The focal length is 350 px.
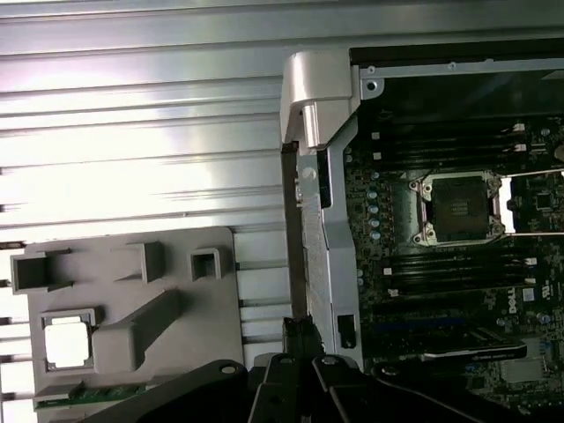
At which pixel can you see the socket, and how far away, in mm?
(458, 207), 359 mm

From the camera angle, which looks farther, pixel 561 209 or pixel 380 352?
pixel 561 209

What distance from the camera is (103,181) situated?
1.212 feet

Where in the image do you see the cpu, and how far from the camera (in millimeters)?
(66,342), 346 millimeters

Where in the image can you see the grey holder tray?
(133,265)

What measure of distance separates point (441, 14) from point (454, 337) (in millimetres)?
335

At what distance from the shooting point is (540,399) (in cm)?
36.2

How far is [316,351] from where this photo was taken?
0.451ft

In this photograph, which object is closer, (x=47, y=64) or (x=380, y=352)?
(x=380, y=352)

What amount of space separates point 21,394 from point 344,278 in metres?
0.381

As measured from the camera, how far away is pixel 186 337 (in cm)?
36.5

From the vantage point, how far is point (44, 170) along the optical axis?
36.8 centimetres

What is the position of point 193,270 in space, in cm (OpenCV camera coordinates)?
(-8.2, 4.9, 33.0)

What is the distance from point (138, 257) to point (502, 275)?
378mm

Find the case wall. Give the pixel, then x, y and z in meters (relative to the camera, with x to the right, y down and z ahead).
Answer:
(325, 221), at (0.029, 0.002, 0.221)

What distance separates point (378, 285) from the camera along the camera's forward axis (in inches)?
14.06

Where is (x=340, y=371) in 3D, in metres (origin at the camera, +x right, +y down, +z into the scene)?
(0.019, 0.049, 0.112)

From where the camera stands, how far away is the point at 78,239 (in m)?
0.364

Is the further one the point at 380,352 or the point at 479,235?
the point at 479,235

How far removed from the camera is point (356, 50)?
0.679 feet

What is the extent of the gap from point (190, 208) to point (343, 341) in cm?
22.8
